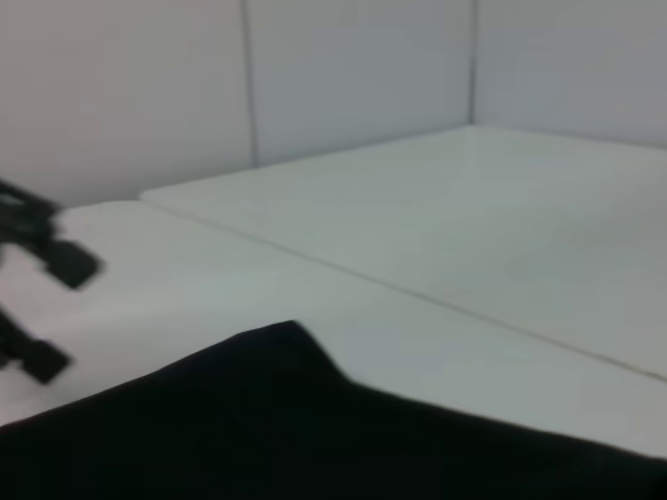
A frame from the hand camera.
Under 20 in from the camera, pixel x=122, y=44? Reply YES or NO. NO.
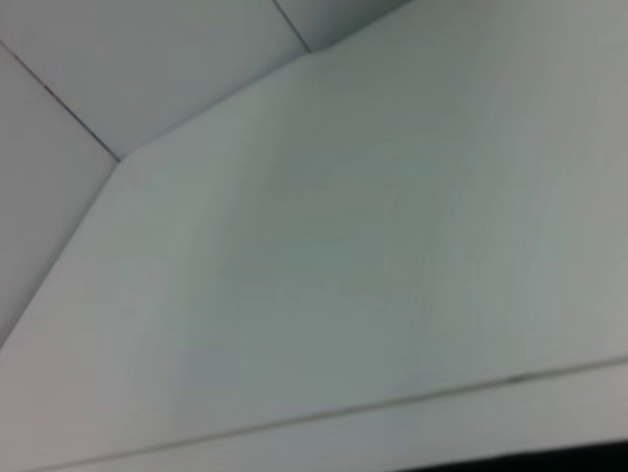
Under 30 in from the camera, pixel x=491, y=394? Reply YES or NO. YES.
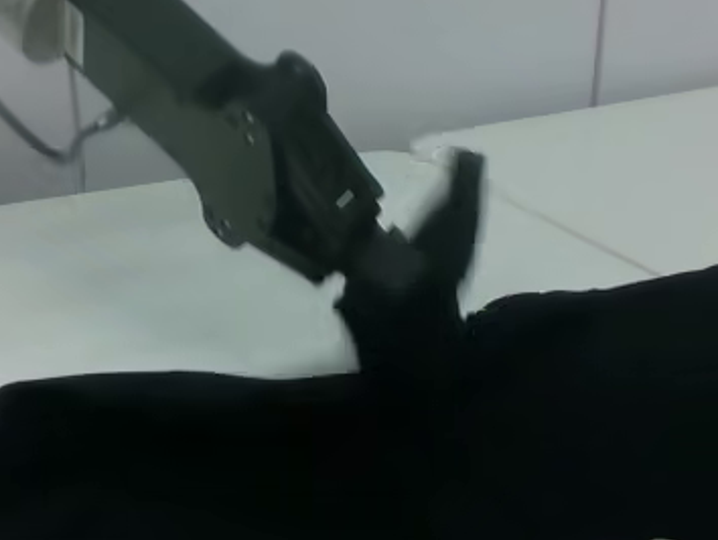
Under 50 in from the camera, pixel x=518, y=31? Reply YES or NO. YES.
